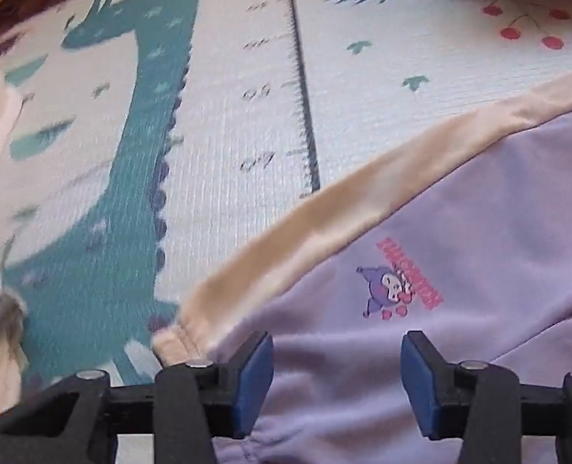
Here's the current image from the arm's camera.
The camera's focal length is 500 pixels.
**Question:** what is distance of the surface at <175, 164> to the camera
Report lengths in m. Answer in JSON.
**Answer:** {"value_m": 0.441}

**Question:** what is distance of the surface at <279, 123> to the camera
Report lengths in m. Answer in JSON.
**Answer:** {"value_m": 0.437}

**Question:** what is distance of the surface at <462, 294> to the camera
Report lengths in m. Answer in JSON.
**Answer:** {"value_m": 0.287}

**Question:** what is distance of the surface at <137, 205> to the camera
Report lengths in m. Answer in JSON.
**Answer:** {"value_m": 0.422}

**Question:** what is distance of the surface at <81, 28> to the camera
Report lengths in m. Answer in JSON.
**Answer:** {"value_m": 0.736}

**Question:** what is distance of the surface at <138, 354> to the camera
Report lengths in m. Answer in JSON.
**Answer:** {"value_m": 0.329}

